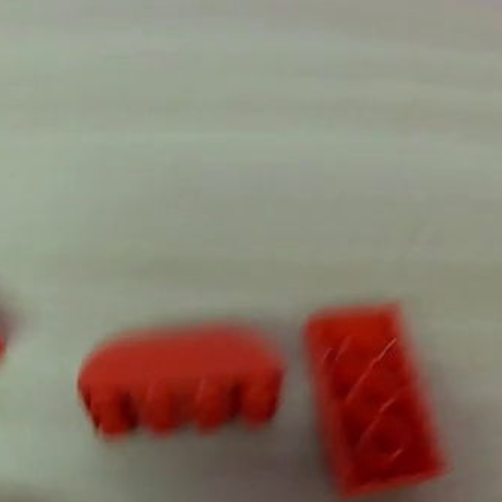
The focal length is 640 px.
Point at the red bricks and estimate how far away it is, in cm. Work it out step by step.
Location: (182, 377)
Opposite edges: (78, 390), (283, 370)
Apparent size = √((283 − 78)² + (390 − 370)²) = 206 px
Real size ≈ 6.2 cm
Depth = focal length × real size ÷ apparent size = 640 × 6.2 ÷ 206 = 19.3 cm
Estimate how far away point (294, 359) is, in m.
0.227
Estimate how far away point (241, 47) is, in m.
0.348
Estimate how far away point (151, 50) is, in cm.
34.1
